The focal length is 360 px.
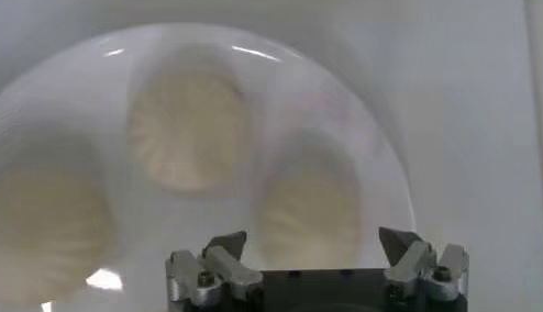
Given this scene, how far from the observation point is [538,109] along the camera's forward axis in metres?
0.318

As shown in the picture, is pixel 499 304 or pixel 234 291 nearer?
pixel 234 291

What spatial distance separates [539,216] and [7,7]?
1.500 feet

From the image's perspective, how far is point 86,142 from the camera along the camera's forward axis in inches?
9.99

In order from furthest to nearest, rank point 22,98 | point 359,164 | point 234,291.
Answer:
point 359,164
point 22,98
point 234,291

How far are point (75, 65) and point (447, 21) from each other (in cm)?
30.2

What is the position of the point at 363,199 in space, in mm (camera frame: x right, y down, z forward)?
(72, 34, 276)

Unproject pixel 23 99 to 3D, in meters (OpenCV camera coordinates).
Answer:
(-0.153, -0.035, 0.238)

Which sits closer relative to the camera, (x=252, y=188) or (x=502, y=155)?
(x=252, y=188)

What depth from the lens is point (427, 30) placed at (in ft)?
1.025

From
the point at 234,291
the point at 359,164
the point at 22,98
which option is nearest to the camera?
the point at 234,291

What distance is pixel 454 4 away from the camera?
1.046 feet

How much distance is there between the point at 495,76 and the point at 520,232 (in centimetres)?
14.4

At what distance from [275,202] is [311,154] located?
0.152ft

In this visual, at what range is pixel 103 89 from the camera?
253mm

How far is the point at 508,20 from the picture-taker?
0.325 meters

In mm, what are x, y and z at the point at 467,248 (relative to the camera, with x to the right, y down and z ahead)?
(169, 80, 295)

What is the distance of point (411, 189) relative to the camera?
11.58 inches

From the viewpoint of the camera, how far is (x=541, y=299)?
300 millimetres

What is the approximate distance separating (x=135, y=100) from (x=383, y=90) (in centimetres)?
19.3

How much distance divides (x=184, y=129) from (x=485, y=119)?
260mm

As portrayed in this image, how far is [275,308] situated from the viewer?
0.461ft

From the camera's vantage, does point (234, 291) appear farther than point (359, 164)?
No
